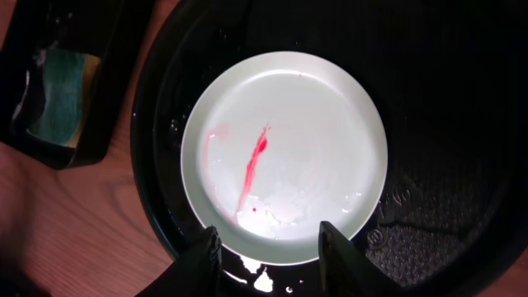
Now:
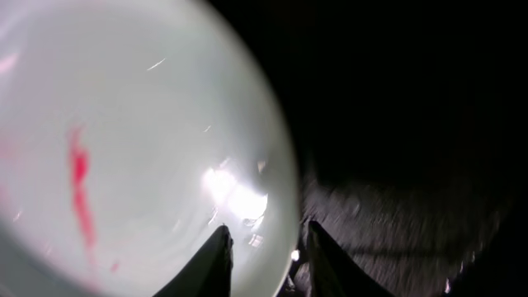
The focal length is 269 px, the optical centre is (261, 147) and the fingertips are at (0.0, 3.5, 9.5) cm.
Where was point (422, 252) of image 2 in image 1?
[444, 231]
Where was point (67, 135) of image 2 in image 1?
[261, 130]
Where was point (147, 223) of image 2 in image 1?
[285, 186]
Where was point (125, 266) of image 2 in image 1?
[260, 211]
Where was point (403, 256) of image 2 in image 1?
[433, 232]
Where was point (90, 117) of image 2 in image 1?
[277, 124]
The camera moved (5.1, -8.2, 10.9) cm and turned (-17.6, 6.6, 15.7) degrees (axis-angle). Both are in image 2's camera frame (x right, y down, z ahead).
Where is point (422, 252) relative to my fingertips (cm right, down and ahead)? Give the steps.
In image 1: (444, 231)
Lens distortion: small
With the camera's turn undone = (444, 231) rotated by (17.6, -6.6, -15.7) degrees = (403, 101)
Disparity in y = 101 − 252 = -151 px
Pixels from centre = 101 − 147 = -46 px
Depth = (focal length × move down − pixels from centre × move ahead) ÷ disparity = (269 × (-8.2) − (-46) × 10.9) ÷ (-151) = (-2205.8 − (-501.4)) ÷ (-151) = -1704.4 ÷ (-151) = 11.3 cm
Right of the camera ≈ 6.9 cm
Down from the camera ≈ 4.5 cm
Offset = (right, down, depth) − fingertips = (6.9, 4.5, 11.3) − (0.0, 3.5, 9.5) = (6.9, 1.0, 1.8) cm
Between the fingers? no
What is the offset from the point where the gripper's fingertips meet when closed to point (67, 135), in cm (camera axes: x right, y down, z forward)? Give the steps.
In image 1: (261, 130)
Lens distortion: small
With the camera's turn undone = (261, 130) rotated by (17.6, -6.6, -15.7) degrees = (212, 48)
Disparity in x = 212 − 67 = 145 px
Pixels from centre = 212 − 261 = -49 px
Depth = (focal length × move right − pixels from centre × move ahead) ÷ disparity = (269 × 5.1 − (-49) × 10.9) ÷ 145 = (1371.9 − (-534.1)) ÷ 145 = 1906 ÷ 145 = 13.1 cm
Right of the camera ≈ -9.6 cm
Down from the camera ≈ -0.6 cm
Offset = (right, down, depth) − fingertips = (-9.6, -0.6, 13.1) − (0.0, 3.5, 9.5) = (-9.6, -4.1, 3.6) cm
Between the fingers? no
